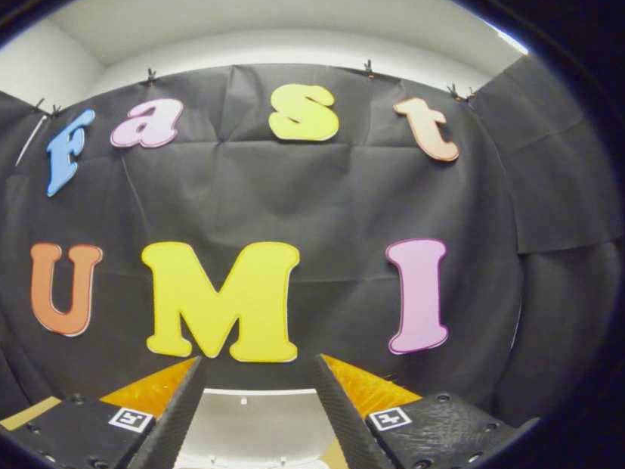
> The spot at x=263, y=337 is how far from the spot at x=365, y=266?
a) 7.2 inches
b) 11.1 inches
b
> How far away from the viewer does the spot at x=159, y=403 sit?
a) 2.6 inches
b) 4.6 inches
a
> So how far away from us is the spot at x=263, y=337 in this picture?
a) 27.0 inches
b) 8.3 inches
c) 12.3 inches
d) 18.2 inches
d
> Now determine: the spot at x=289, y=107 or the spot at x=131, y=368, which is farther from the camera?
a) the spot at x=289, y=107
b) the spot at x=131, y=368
a
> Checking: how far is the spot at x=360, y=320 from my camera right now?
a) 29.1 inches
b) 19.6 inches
b
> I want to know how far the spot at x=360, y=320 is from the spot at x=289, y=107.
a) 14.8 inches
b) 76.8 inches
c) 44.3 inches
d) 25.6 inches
d
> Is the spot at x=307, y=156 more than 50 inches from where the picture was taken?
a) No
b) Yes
a
